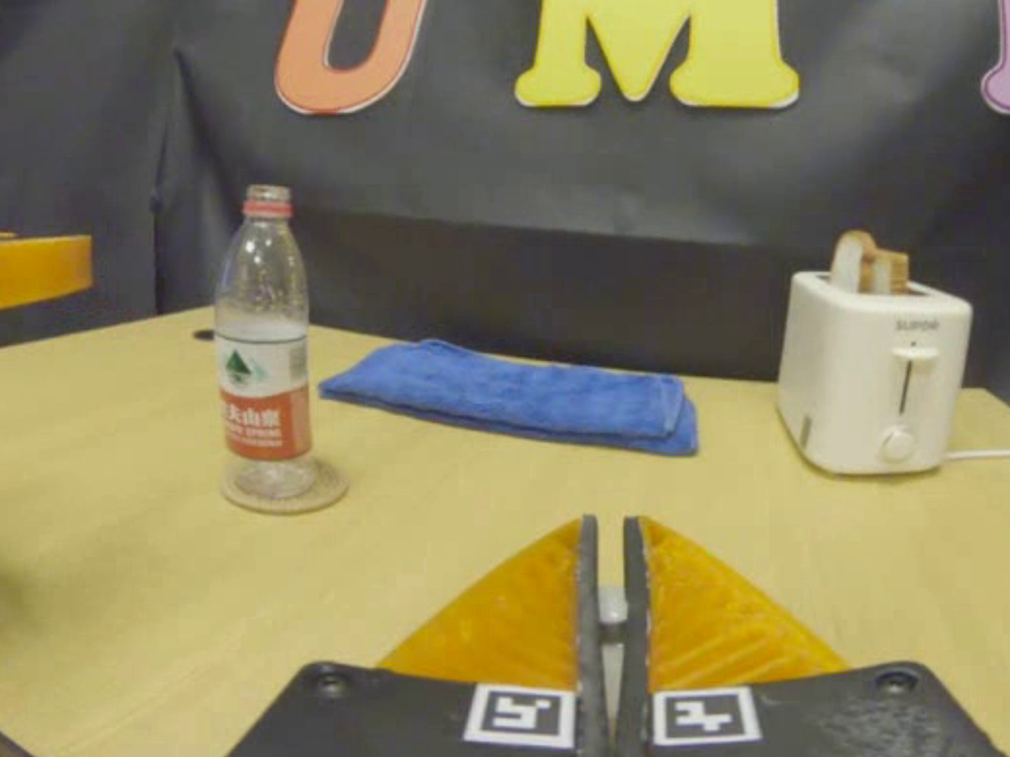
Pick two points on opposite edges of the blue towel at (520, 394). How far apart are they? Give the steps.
Physical size ~ 34.3 cm
Edges: (351, 369), (695, 420)
Size in the image = sqrt((695 - 351)**2 + (420 - 369)**2) = 348 px
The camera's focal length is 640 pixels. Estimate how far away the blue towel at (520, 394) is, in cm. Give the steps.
Distance = focal length * physical size / size in the image = 640 * 34.3 / 348 = 63.1 cm
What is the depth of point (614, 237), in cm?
74.9
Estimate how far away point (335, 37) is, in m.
0.830
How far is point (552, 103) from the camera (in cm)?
75.2
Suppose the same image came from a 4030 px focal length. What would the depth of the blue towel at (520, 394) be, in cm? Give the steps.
Distance = focal length * physical size / size in the image = 4030 * 34.3 / 348 = 397.2 cm
